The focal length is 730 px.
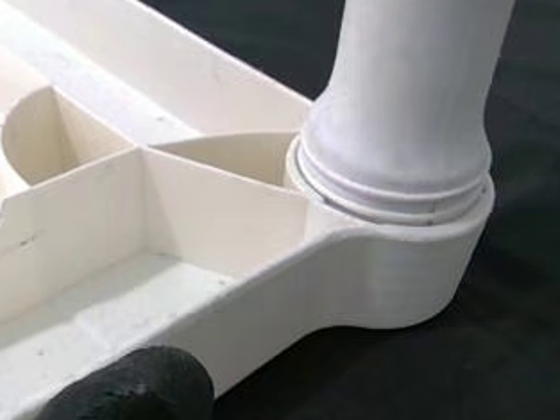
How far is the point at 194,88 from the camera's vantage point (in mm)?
255

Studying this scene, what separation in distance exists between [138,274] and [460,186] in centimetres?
8.9

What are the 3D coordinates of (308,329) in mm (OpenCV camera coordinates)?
(8, 32, 192)

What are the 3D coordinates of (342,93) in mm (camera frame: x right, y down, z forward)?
(15, -27, 176)

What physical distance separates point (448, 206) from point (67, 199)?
9.6 cm

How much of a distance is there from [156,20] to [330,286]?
0.408 ft

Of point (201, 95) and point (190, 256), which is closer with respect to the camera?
point (190, 256)

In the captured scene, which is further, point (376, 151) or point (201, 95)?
point (201, 95)

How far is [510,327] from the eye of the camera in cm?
21.4

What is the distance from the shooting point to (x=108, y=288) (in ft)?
0.654

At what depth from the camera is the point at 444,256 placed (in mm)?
190

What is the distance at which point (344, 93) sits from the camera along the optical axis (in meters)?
0.175

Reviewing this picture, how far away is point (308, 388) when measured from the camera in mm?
190

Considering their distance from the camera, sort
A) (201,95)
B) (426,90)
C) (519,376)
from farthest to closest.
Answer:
(201,95) → (519,376) → (426,90)

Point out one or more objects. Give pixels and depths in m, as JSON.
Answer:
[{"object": "corner socket", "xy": [387, 197], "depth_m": 0.177}]

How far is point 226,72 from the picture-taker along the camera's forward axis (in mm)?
241

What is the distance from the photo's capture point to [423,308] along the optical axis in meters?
0.204

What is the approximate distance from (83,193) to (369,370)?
8.8cm
